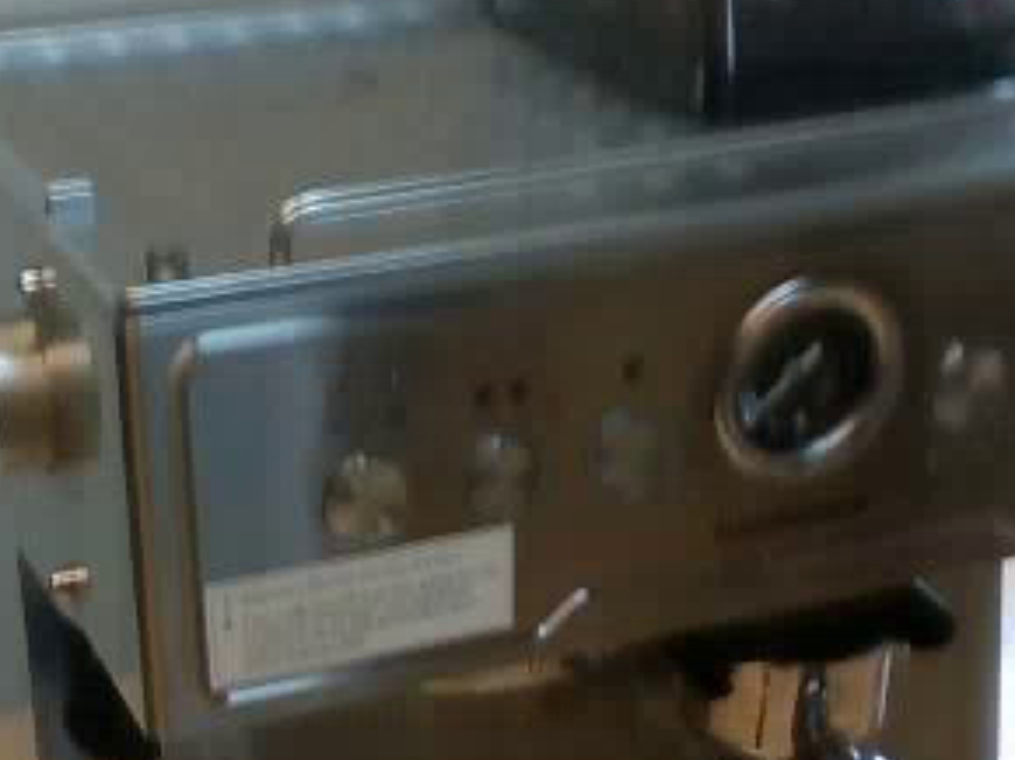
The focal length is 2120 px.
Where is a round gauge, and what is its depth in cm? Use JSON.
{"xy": [810, 387], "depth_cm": 45.4}
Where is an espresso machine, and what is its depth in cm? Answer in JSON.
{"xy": [523, 390], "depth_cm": 42.7}
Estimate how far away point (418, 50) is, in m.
0.56
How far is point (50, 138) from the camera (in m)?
0.49
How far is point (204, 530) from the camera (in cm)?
41.9
